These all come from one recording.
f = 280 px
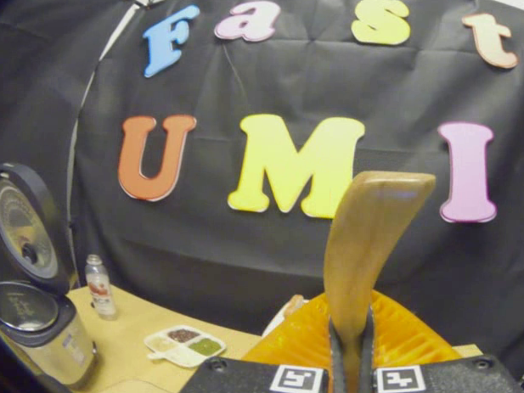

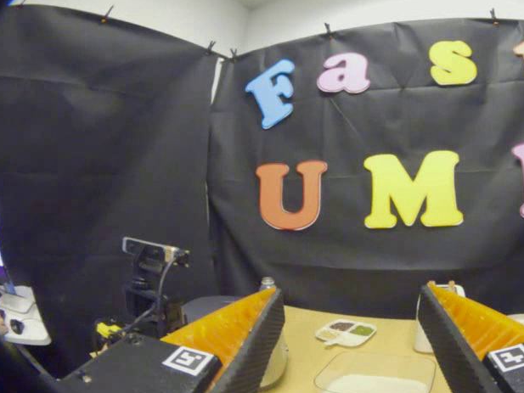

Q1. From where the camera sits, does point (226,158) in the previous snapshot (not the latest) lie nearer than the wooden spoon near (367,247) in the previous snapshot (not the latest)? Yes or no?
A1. no

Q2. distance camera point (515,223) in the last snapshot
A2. 0.589 metres

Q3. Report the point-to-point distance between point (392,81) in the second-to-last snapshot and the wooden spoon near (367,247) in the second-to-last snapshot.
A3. 0.756 metres

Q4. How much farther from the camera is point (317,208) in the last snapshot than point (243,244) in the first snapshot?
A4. 0.285 metres

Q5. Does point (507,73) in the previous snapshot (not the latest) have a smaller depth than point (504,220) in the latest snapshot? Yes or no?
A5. yes

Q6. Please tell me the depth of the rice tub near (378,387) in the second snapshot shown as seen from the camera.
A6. 0.408 metres

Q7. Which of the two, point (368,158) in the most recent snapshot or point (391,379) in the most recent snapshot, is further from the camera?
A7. point (368,158) in the most recent snapshot

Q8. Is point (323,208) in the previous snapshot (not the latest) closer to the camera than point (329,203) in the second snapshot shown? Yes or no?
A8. yes

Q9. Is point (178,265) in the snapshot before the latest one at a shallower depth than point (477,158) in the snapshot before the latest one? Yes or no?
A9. no

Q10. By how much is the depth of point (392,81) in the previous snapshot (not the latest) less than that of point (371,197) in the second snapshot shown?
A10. 0.282 metres

